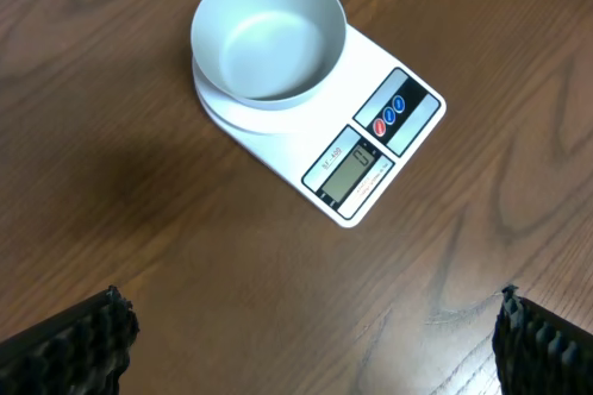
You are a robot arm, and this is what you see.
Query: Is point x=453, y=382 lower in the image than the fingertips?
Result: Yes
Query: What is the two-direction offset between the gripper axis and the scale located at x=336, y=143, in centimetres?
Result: Right by 1.7 centimeters / down by 4.9 centimeters
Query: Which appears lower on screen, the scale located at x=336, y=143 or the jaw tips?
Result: The jaw tips
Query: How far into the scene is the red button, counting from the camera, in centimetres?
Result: 34.9 centimeters
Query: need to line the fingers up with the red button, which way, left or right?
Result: Right
